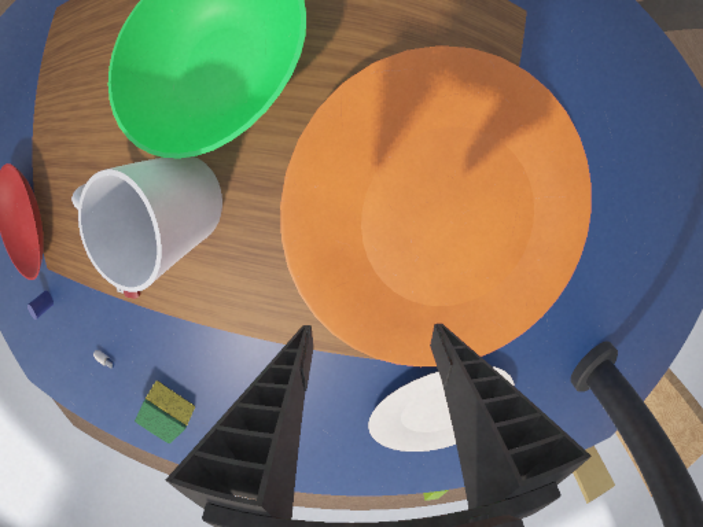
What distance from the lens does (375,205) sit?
188mm

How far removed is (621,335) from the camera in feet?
0.892

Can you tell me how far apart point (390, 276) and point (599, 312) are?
11.56 inches

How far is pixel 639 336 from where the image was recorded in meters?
0.281

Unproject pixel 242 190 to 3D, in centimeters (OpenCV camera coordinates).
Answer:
(-8.0, -5.4, 18.5)

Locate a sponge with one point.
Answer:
(165, 413)

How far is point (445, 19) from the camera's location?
132mm

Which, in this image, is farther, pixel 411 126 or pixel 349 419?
pixel 349 419

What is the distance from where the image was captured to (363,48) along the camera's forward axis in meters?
0.145

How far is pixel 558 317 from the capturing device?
9.63 inches

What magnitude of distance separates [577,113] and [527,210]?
0.107 metres

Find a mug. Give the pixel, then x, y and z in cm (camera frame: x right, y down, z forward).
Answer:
[127,221], at (-16.7, -3.1, 15.5)

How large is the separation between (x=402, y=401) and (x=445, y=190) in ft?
0.730

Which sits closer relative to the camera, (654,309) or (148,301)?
(148,301)

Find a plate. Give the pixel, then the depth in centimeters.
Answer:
(435, 203), 18.8 centimeters

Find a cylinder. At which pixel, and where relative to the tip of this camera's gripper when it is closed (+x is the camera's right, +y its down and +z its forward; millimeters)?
(45, 305), offset (-452, 26, 90)

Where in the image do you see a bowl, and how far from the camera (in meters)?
(201, 70), 0.141 meters

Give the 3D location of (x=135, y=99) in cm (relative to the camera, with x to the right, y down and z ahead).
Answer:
(-14.9, -11.3, 12.3)

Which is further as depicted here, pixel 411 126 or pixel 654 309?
pixel 654 309

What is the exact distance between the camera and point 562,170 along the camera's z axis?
0.164 meters

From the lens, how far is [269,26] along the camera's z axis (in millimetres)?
128

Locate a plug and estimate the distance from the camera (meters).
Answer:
(103, 358), 0.257 meters

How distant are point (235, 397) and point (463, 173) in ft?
1.095
